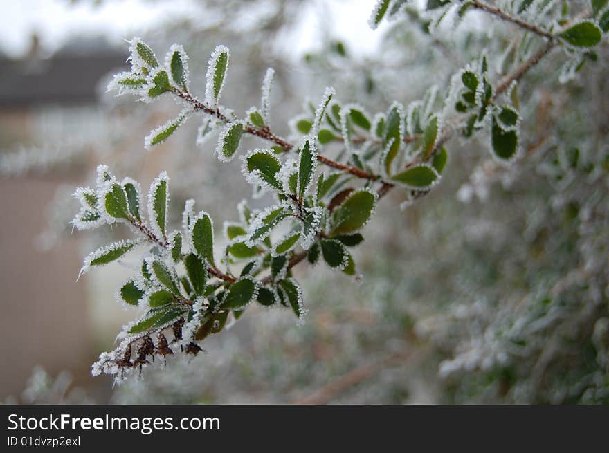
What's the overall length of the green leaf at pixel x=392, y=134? 22 millimetres
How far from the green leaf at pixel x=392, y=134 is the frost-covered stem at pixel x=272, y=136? 41 millimetres
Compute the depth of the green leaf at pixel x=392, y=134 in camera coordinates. 242 millimetres
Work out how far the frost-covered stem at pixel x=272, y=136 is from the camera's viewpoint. 225 millimetres
